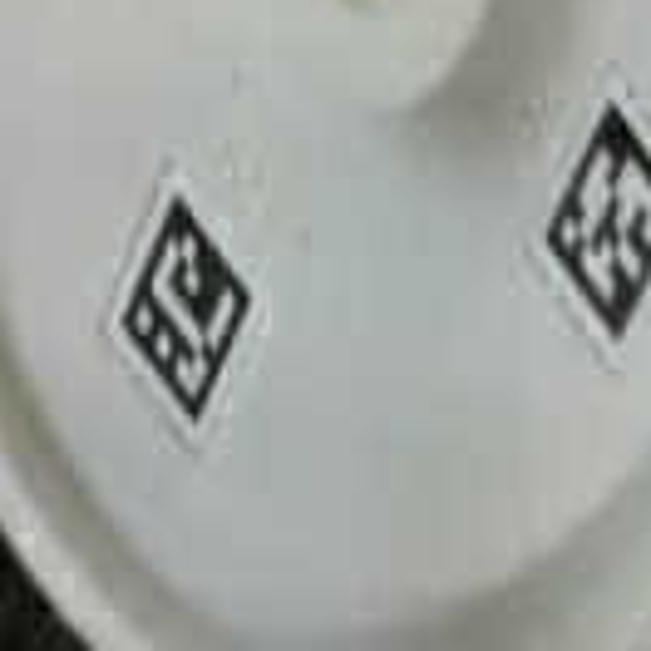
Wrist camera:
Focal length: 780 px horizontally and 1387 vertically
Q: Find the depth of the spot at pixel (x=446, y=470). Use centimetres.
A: Approximately 17.1 centimetres.
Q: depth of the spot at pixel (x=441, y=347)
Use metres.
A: Roughly 0.167 metres from the viewpoint.
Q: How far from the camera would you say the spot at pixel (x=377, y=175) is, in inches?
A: That's 6.3 inches.
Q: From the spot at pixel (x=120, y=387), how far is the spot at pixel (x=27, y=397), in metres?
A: Looks like 0.020 metres.
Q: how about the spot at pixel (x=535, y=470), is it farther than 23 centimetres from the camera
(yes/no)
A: No.
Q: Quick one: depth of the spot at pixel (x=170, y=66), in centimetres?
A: Maybe 15.7 centimetres.
